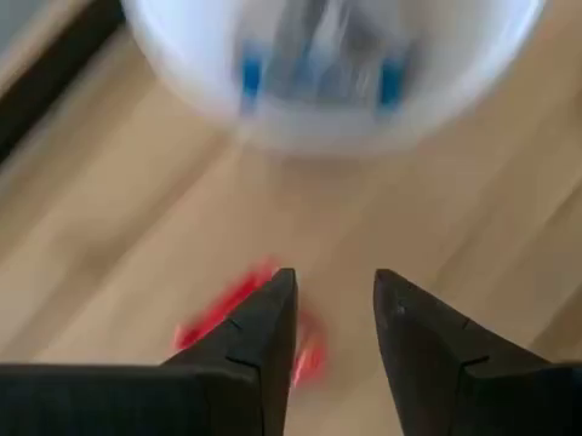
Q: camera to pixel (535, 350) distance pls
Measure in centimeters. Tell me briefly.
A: It's 23.9 centimeters away.
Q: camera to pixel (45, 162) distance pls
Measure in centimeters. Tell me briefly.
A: It's 25.0 centimeters away.
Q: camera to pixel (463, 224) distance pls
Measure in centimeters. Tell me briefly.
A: It's 24.1 centimeters away.
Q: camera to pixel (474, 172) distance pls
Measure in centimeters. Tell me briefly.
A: It's 24.0 centimeters away.
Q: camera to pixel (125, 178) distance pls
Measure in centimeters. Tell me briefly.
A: It's 24.8 centimeters away.
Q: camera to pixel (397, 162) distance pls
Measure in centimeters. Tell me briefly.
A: It's 24.2 centimeters away.
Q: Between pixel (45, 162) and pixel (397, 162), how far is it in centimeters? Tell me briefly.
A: About 22.0 centimeters, straight-line.
